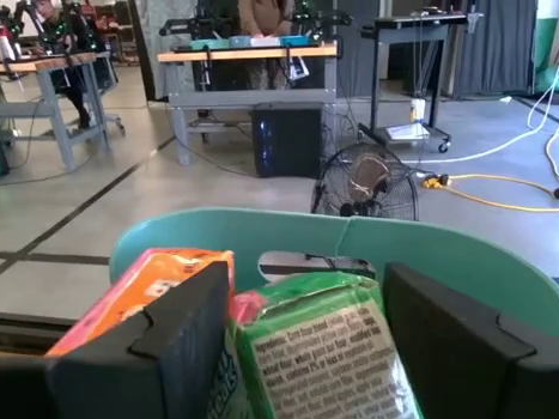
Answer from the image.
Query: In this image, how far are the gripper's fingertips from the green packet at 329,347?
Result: I estimate 0.020 meters.
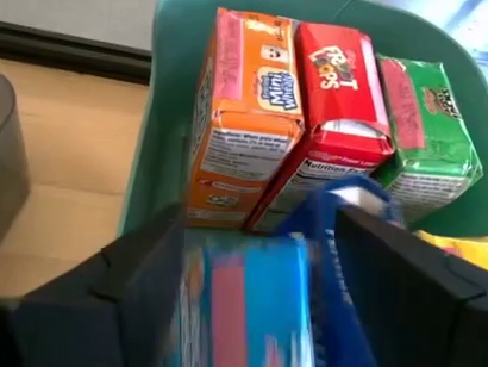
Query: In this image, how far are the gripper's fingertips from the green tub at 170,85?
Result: I estimate 0.149 meters.
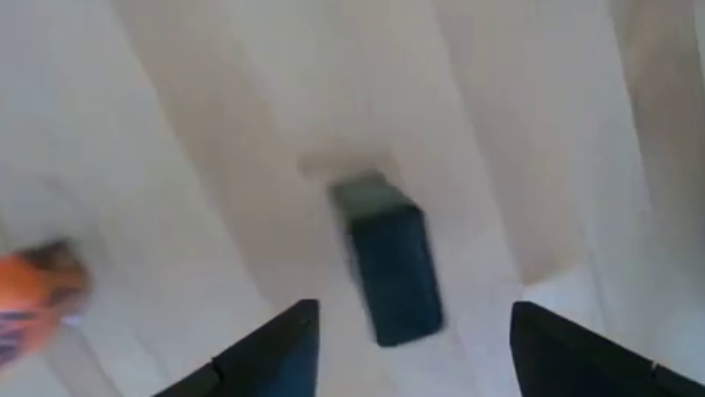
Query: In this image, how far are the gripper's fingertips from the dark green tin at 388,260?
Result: I estimate 0.086 meters.
